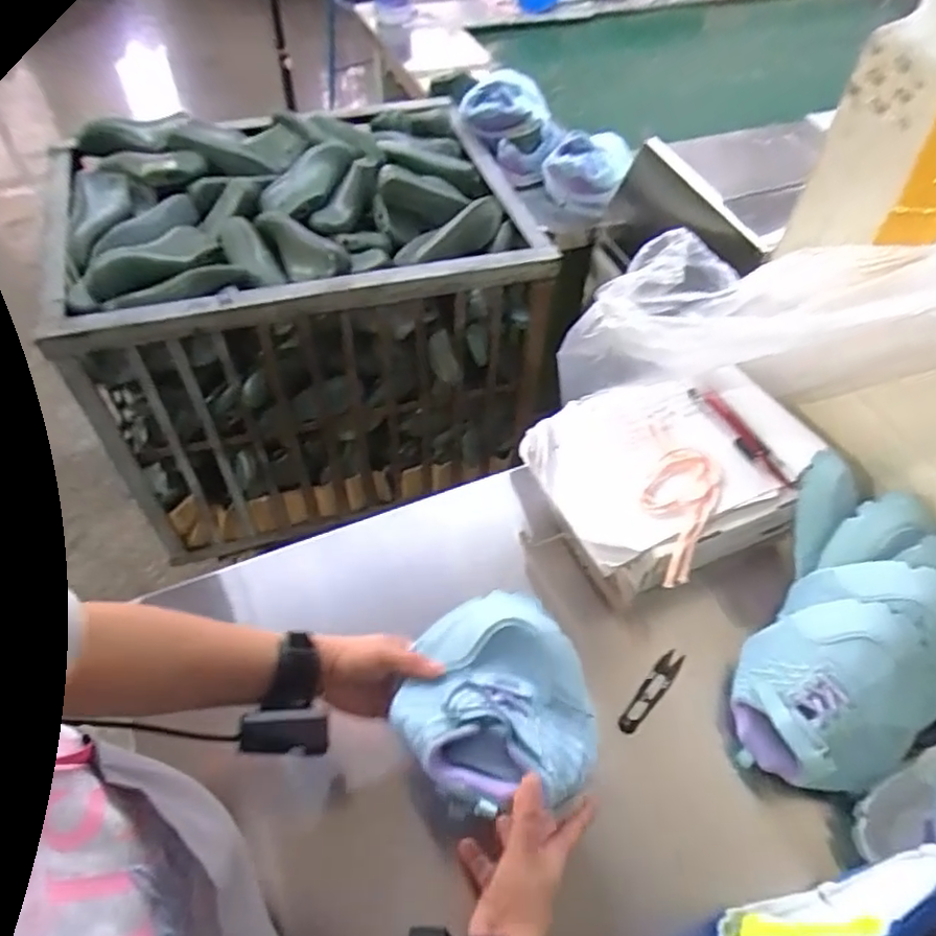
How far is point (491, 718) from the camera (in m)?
0.519
